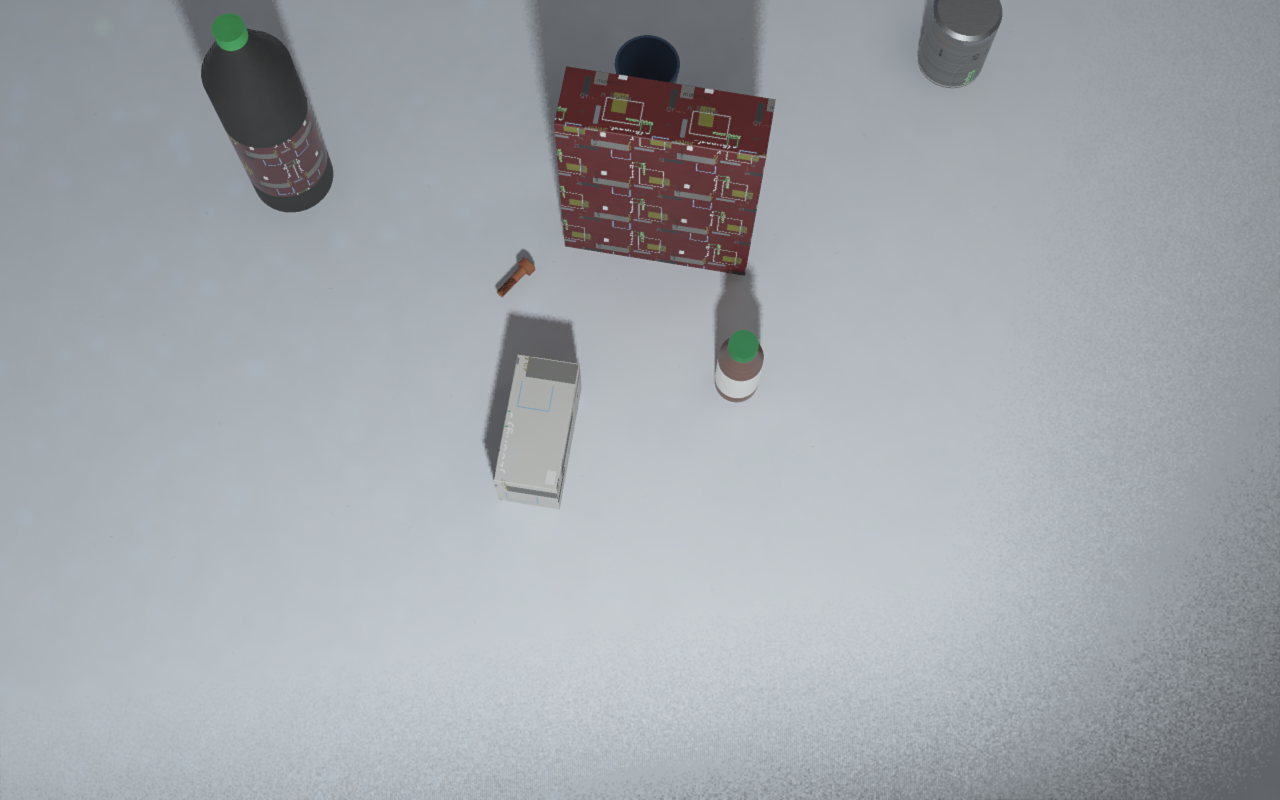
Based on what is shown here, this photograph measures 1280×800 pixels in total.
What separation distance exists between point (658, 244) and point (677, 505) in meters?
0.275

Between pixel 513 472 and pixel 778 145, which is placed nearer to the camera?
pixel 513 472

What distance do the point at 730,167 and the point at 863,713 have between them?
553 millimetres

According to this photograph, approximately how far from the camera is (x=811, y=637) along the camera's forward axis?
1657 millimetres

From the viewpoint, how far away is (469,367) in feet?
5.716

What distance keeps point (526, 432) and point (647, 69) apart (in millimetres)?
436

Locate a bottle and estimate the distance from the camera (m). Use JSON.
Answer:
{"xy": [266, 115], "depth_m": 1.591}

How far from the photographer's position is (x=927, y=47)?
1.805m

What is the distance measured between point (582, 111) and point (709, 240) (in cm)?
24.4

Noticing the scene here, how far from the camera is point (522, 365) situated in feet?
5.452

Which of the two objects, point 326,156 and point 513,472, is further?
point 326,156

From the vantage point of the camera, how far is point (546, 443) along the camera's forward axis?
1.637 meters

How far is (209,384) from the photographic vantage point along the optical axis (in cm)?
173.4

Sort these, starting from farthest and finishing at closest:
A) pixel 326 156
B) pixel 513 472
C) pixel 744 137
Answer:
pixel 326 156 > pixel 513 472 > pixel 744 137

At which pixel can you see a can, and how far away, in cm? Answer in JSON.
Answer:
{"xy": [958, 40], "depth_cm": 174.8}

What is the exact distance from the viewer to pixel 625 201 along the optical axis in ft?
5.408

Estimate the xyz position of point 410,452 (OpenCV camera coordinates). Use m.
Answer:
(-0.238, 0.054, 1.713)

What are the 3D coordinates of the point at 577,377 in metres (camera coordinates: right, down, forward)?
(-0.063, -0.023, 1.662)

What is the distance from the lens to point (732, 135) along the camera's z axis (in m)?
1.512
